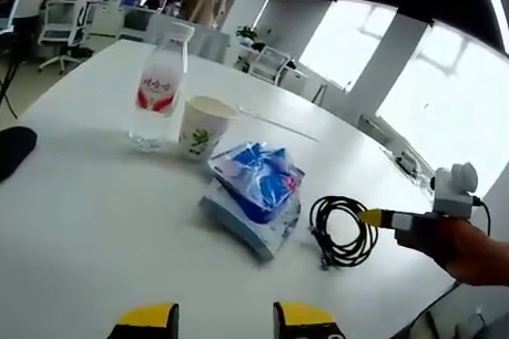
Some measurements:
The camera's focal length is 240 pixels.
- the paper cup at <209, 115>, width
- 5.5 cm
